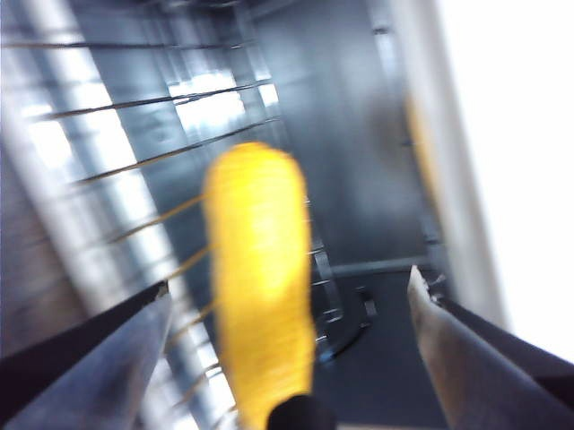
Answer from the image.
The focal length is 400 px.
A string stretched from the corn at pixel <261, 287> to point <508, 160> would measure 115 mm.
Point <500, 69> lies at roughly 143 mm from the camera.
The 3D distance between point <470, 415> and point <299, 413> comes to 42 mm.
Point <429, 292> and point <513, 253> are 76 mm apart.
The straight-line distance between point <292, 346> and point <500, 69> is 146 mm.
Measured from the camera, the corn at pixel <261, 287> is 189 mm away.
When point <299, 413> and point <508, 160> are compared by camera distance, the farther is point <508, 160>.
